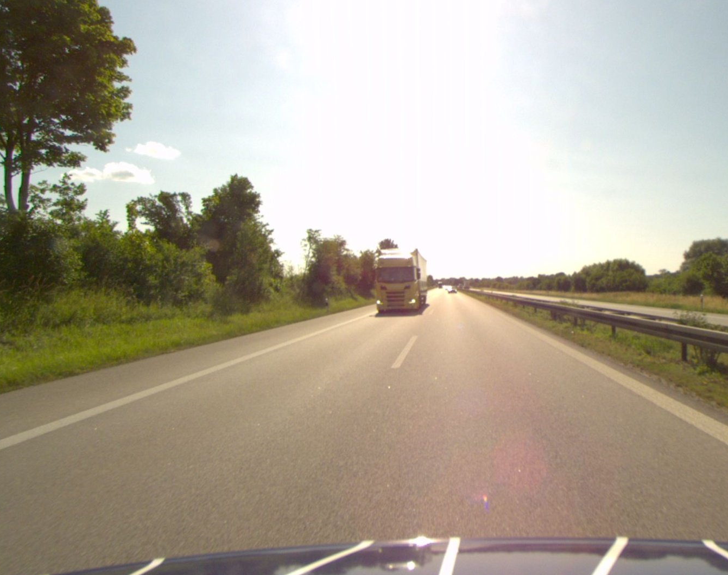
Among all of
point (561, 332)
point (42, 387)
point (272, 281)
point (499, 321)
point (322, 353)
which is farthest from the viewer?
point (272, 281)

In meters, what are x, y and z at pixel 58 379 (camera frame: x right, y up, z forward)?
(-5.74, -1.81, 10.93)

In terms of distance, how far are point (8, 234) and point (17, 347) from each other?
4.19 metres

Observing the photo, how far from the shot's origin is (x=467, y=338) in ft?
47.7

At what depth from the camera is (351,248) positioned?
231 feet

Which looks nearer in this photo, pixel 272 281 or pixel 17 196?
pixel 17 196

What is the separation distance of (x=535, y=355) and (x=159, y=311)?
52.0 ft

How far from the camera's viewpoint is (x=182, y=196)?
105ft

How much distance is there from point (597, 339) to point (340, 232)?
59.6 metres

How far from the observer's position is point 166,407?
26.1 ft

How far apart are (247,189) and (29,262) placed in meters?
22.2

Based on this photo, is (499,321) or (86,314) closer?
(86,314)

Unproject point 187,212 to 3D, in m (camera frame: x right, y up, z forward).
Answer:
(-9.89, 4.38, 31.67)

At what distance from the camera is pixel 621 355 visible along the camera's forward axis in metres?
9.65

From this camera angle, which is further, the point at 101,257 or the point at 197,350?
the point at 101,257

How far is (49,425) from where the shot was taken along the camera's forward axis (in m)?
7.31

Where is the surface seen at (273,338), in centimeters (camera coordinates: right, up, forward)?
(-284, -175, 1770)

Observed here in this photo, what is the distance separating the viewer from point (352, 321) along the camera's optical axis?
24352 millimetres

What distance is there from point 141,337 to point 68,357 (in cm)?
408

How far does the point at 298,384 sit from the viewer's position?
29.7 feet

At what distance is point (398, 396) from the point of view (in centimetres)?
751

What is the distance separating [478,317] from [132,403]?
1715 centimetres

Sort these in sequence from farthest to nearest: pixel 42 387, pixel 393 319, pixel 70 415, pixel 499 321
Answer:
pixel 393 319 > pixel 499 321 > pixel 42 387 > pixel 70 415
